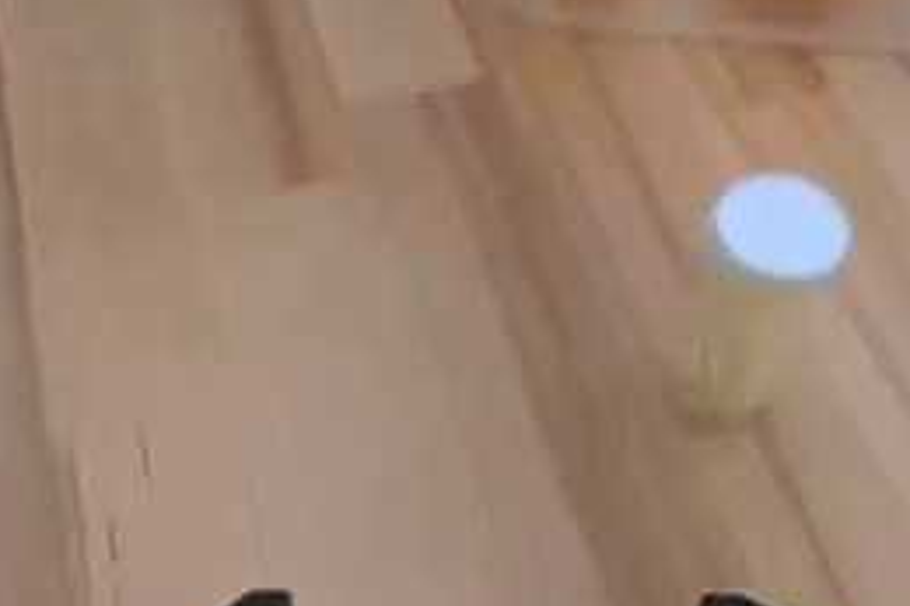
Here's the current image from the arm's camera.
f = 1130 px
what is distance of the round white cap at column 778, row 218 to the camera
It's 22.4 cm away.

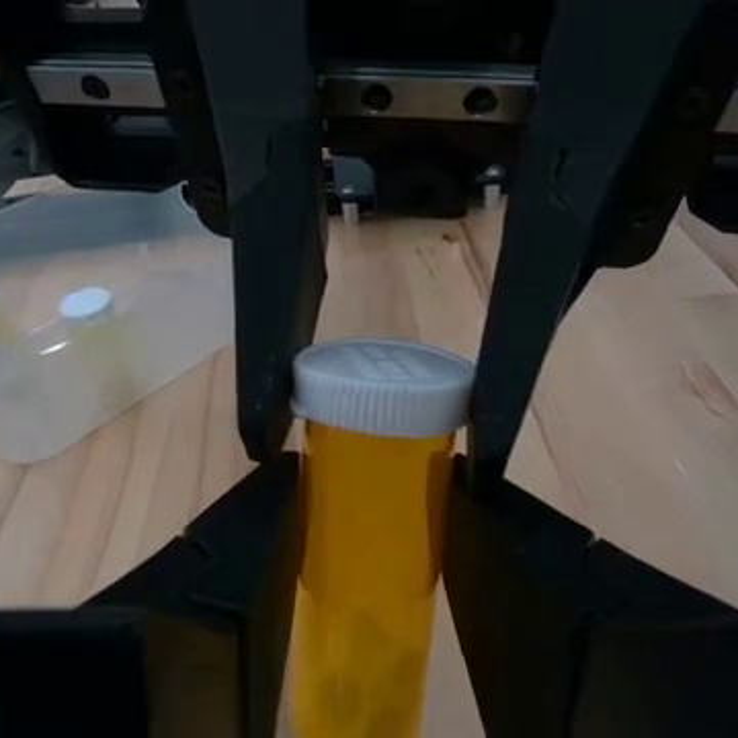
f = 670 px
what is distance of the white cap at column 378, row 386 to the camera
It's 8.8 cm away.

